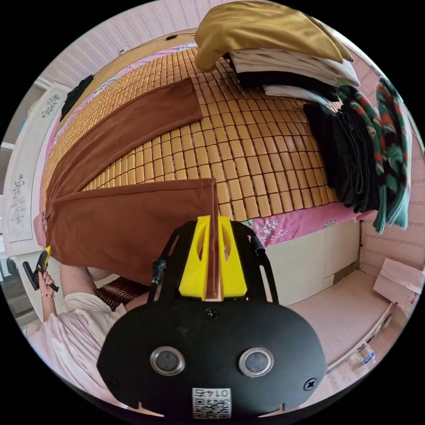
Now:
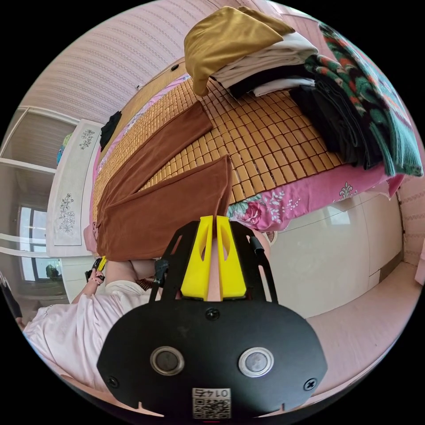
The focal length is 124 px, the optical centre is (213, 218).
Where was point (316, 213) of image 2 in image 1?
hidden
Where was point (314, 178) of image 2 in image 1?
[309, 210]
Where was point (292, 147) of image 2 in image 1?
[296, 171]
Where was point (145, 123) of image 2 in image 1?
[114, 91]
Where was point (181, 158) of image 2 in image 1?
[152, 148]
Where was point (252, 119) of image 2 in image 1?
[256, 121]
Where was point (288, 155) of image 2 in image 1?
[290, 180]
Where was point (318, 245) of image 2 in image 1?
[279, 249]
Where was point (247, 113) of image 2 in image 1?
[252, 111]
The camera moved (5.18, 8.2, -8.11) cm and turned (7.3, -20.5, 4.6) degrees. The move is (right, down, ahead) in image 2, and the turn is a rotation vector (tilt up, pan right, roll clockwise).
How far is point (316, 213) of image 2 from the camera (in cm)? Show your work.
Same point in image 1: hidden, so can't triangulate
Depth by eye ~ 65.2 cm
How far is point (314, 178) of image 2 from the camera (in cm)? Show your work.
Same point in image 1: (309, 210)
Lens distortion: too large to triangulate
Depth by eye ~ 22.7 cm
